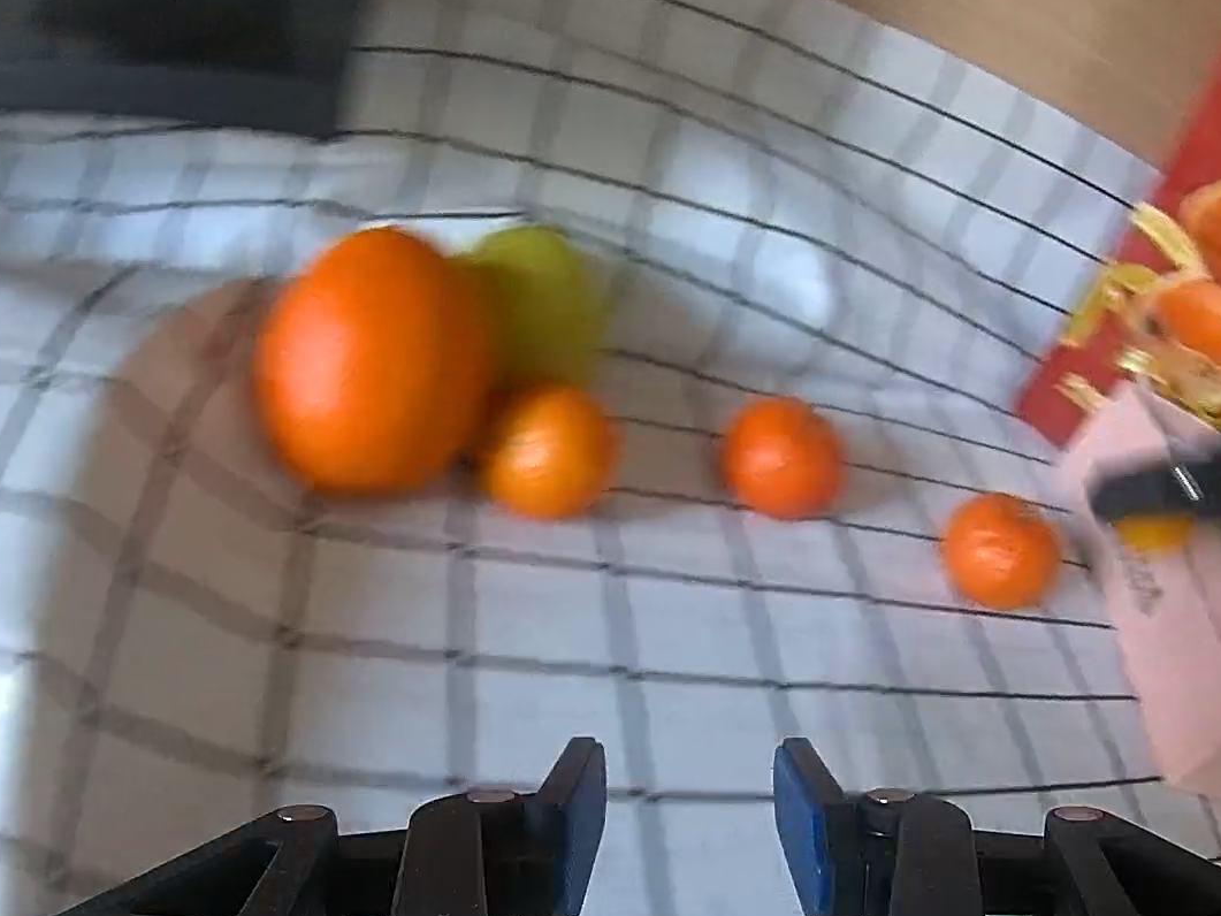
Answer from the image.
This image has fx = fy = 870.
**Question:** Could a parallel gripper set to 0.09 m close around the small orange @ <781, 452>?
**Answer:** yes

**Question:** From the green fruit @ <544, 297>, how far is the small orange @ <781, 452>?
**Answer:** The distance is about 9.5 cm.

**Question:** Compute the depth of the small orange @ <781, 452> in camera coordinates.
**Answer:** I'd estimate 29.3 cm.

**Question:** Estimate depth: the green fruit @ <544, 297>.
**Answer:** It's about 26.7 cm away.

